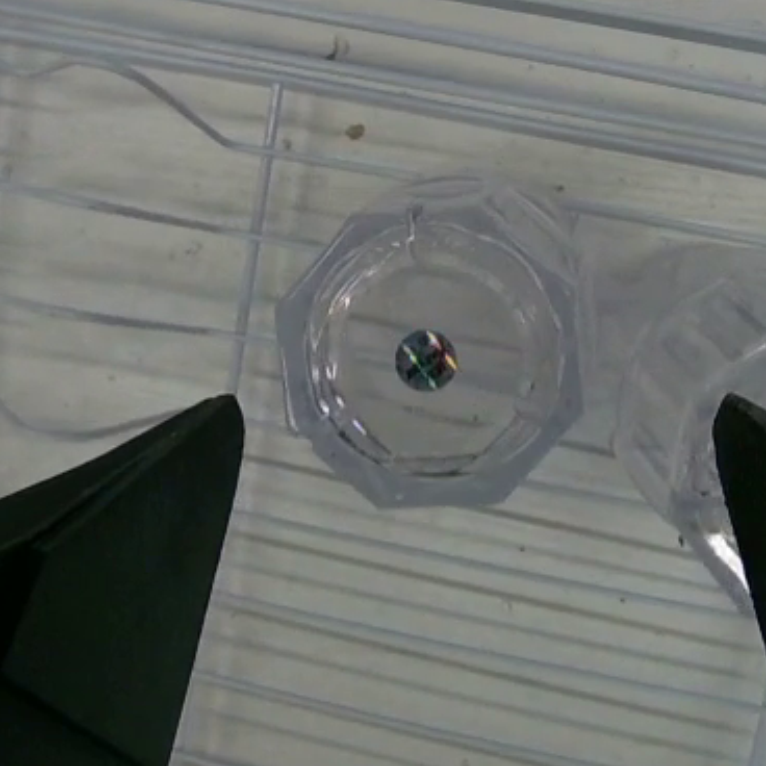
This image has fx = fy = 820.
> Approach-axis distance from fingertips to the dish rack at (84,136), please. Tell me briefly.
Around 0.140 m to go.
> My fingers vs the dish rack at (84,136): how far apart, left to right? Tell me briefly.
Roughly 0.137 m to the left for the dish rack at (84,136).
